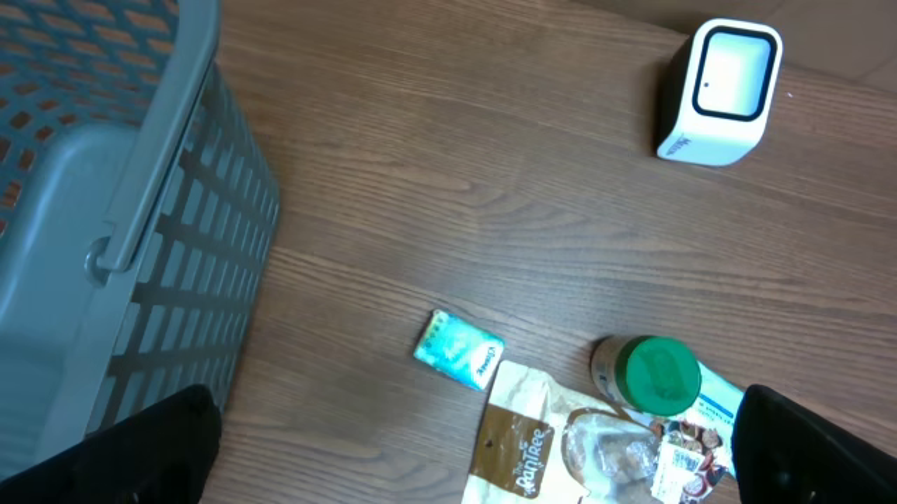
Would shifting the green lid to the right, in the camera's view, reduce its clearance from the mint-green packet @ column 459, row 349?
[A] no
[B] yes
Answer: [A]
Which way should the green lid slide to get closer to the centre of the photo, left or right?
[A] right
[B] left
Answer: [B]
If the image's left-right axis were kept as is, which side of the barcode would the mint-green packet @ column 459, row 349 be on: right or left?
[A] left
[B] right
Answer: [A]
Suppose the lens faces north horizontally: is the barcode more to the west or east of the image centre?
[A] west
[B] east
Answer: [B]
